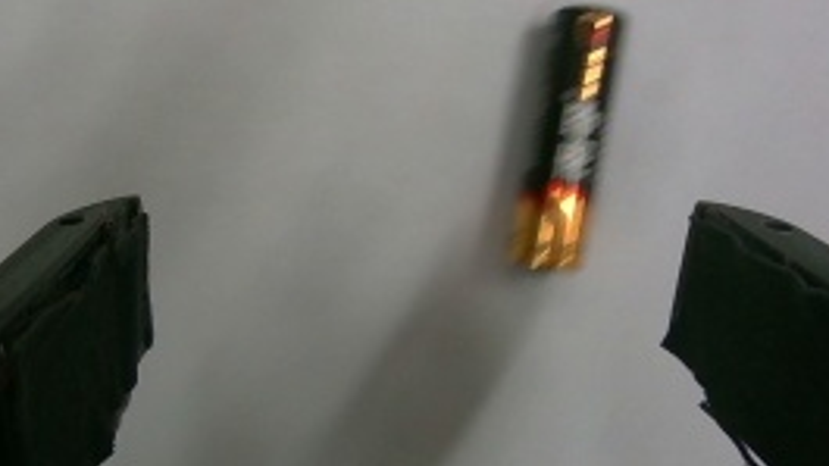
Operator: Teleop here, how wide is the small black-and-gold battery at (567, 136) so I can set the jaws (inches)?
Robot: 0.5 in wide.
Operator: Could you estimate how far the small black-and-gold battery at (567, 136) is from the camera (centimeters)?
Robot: That's 13.0 cm.
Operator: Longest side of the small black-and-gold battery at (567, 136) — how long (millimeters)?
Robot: Roughly 50 mm.
